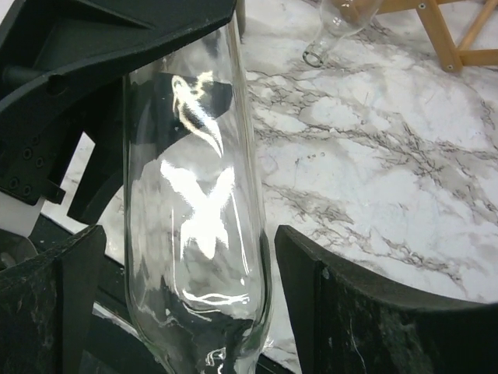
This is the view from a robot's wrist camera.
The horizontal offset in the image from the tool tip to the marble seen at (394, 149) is 265 mm to the right.
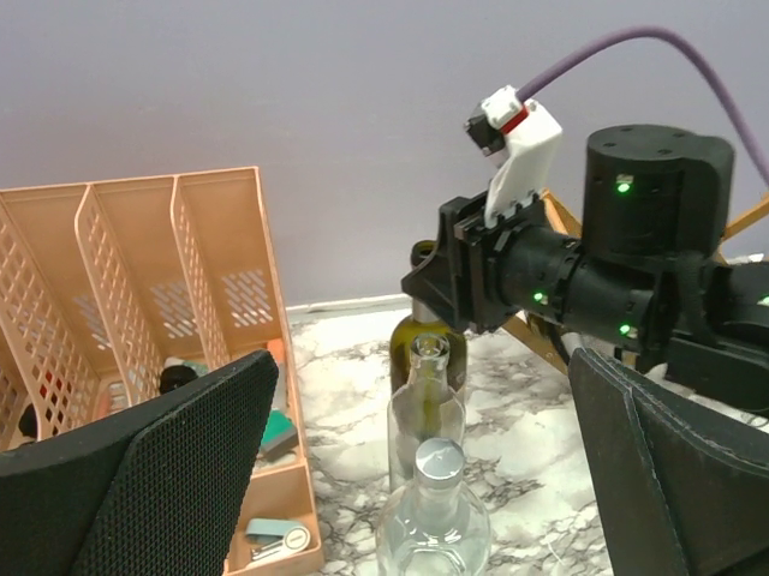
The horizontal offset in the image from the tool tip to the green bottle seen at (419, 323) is 15 mm to the left.
